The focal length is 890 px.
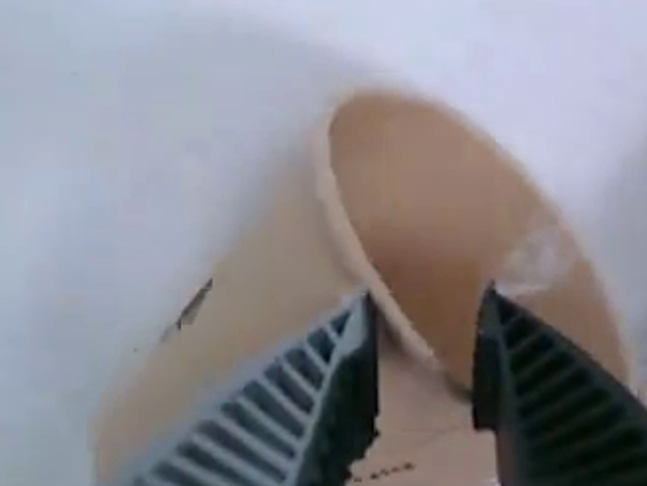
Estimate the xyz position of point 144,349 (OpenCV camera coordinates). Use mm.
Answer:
(-41, 24, 216)

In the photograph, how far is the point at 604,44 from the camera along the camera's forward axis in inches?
6.68

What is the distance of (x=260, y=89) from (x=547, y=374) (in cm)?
9.8

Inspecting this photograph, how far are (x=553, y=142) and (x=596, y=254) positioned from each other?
0.090 ft

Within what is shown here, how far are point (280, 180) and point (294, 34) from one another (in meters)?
0.032

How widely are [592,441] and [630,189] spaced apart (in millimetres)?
95

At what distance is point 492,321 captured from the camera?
0.125 metres

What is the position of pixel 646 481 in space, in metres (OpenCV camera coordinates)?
(0.033, 0.025, 0.091)

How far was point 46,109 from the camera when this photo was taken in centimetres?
19.7

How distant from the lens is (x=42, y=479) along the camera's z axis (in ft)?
0.778

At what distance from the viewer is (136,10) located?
0.605 ft

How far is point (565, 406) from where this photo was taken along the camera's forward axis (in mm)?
105

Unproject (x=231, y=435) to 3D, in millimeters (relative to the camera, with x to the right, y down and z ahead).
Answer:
(-10, 21, 101)

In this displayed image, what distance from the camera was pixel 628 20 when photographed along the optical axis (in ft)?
0.549

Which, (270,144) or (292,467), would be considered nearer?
(292,467)

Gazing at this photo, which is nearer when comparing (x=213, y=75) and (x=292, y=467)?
(x=292, y=467)

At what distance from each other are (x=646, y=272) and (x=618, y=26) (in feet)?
0.178

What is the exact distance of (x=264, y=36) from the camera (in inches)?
7.15

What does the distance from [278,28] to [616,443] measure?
0.373ft

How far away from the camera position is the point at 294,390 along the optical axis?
0.365ft
